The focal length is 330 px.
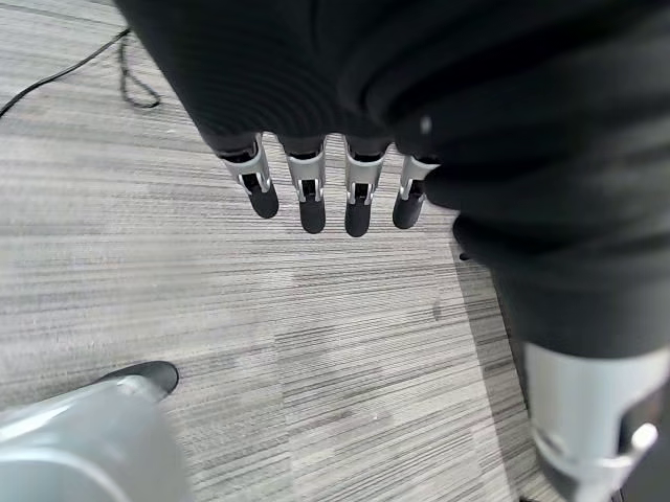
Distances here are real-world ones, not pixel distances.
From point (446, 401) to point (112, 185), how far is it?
0.819 m

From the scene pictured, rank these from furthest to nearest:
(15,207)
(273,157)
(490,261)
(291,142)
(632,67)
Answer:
(273,157) → (15,207) → (291,142) → (490,261) → (632,67)

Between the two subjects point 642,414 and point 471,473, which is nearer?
point 642,414

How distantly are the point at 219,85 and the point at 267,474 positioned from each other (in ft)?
2.065

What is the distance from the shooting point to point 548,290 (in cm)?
6.1

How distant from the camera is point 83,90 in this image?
0.565 m

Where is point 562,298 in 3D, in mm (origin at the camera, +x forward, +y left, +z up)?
(61, -41, -5)

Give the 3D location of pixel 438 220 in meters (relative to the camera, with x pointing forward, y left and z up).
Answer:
(0.918, -0.266, 0.142)

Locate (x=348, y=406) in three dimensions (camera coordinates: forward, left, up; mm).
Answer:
(659, -10, -273)

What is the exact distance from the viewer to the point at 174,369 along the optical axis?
1.724 ft

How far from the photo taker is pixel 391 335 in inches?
29.54

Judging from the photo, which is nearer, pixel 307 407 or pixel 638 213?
pixel 638 213

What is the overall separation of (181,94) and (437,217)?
2.946 ft

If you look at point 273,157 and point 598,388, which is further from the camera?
point 273,157

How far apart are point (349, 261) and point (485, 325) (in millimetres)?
465

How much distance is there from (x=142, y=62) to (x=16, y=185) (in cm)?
32.0

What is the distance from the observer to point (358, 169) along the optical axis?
0.139m

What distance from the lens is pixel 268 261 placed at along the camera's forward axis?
0.645 meters

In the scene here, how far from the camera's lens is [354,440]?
65.0cm

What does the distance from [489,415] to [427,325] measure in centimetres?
29.9

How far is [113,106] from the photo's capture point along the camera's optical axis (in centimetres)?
58.2

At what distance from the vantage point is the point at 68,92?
21.79 inches

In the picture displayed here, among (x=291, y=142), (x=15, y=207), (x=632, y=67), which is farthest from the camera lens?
(x=15, y=207)
